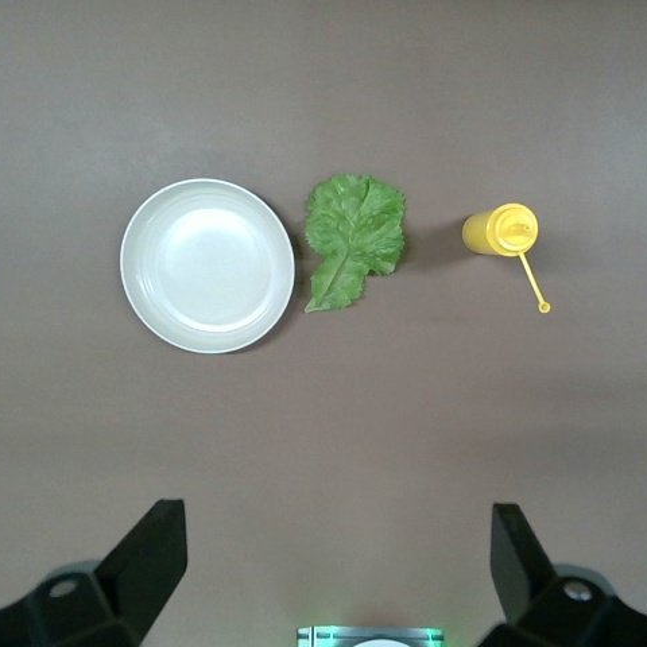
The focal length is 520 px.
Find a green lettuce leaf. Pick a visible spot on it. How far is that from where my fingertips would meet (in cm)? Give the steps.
Where the fingertips would meet: at (343, 515), depth ≈ 16.4 cm
Green lettuce leaf: at (355, 212), depth ≈ 58.7 cm
Ahead = object depth - fingertip depth = 58.7 - 16.4 = 42.3 cm
Right of the fingertips ≈ -1.5 cm
Down from the fingertips ≈ -18.7 cm
Distance = sqrt(ahead^2 + right^2 + down^2) = sqrt(42.3^2 + (-1.5)^2 + (-18.7)^2) = 46.3 cm
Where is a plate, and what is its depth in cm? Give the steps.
Position in the image: (205, 250)
Opposite edges: (120, 266), (293, 266)
Span in pixels = 293 - 120 = 173 px
Real span ≈ 20.1 cm
Distance from the camera = focal length * real span / span in pixels = 520 * 20.1 / 173 = 60.4 cm
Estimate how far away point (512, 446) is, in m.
0.651
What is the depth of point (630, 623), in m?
0.101
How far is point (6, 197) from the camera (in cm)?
60.4
